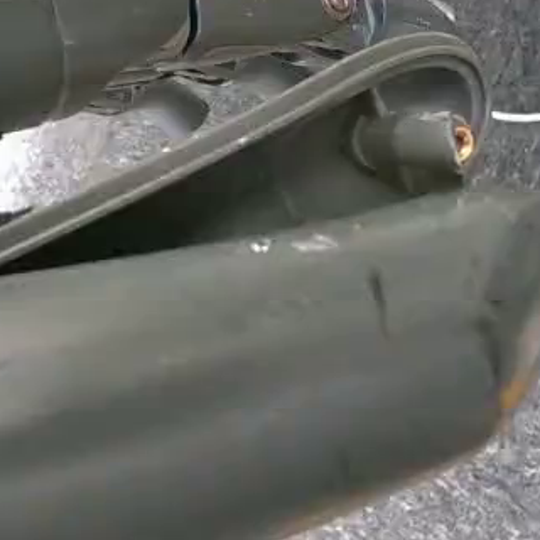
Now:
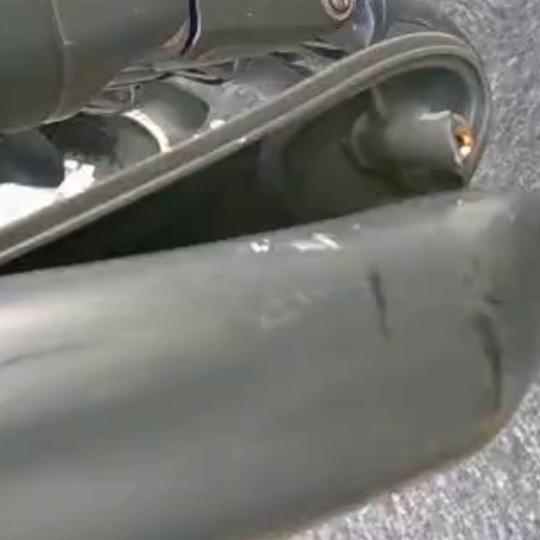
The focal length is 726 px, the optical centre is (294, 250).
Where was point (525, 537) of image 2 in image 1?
out of view
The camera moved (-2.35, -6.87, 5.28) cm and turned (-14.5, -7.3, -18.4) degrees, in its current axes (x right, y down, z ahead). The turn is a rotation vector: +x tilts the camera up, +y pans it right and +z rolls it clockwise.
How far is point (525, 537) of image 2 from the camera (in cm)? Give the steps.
In image 1: out of view, so can't triangulate
Depth: about 59.4 cm
